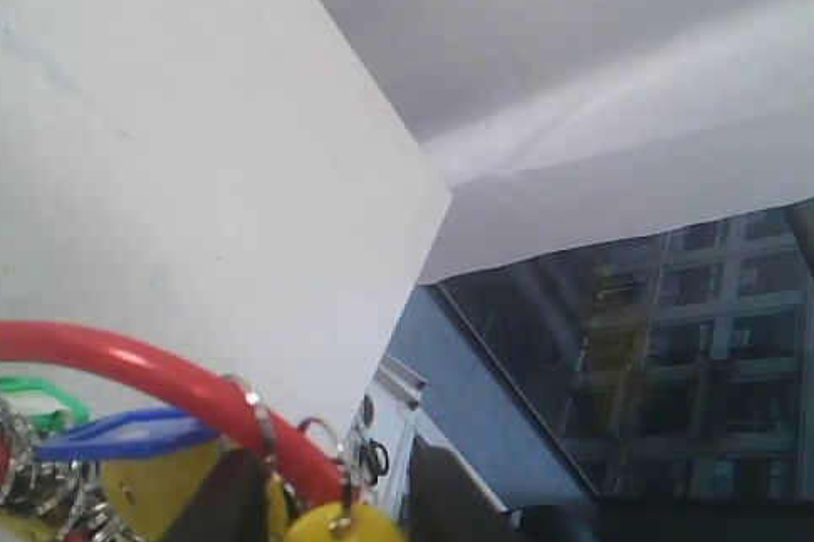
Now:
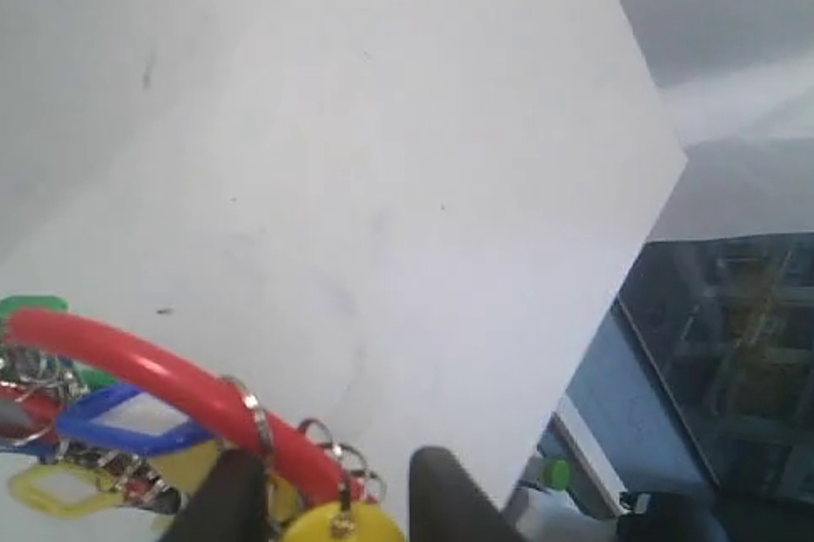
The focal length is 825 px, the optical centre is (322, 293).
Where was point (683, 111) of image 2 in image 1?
[448, 156]
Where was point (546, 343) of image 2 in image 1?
[338, 367]
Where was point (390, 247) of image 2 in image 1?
[170, 299]
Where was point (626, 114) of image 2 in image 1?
[388, 164]
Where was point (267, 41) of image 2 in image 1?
[25, 135]
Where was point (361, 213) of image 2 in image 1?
[138, 273]
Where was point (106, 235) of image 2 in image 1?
out of view
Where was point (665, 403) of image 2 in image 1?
[536, 426]
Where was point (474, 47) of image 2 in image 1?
[230, 122]
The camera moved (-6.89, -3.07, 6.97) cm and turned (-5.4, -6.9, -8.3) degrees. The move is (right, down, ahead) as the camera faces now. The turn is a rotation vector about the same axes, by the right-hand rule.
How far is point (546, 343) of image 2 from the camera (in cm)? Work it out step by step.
Same point in image 1: (338, 367)
Lens distortion: small
With the camera's turn undone = (338, 367) rotated by (5.4, 6.9, 8.3) degrees = (432, 298)
Parallax in x = 432 − 546 = -114 px
Pixels from centre = 432 − 322 = 110 px
Depth = (focal length × move right − pixels from centre × move ahead) ÷ parallax = (825 × (-6.89) − 110 × 6.97) ÷ (-114) = (-5684.25 − 766.7) ÷ (-114) = -6450.95 ÷ (-114) = 56.6 cm
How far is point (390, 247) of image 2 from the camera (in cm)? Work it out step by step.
Same point in image 1: (170, 299)
Lens distortion: small
With the camera's turn undone = (170, 299) rotated by (5.4, 6.9, 8.3) degrees = (277, 207)
Parallax in x = 277 − 390 = -113 px
Pixels from centre = 277 − 322 = -45 px
Depth = (focal length × move right − pixels from centre × move ahead) ÷ parallax = (825 × (-6.89) − (-45) × 6.97) ÷ (-113) = (-5684.25 − (-313.65)) ÷ (-113) = -5370.6 ÷ (-113) = 47.5 cm
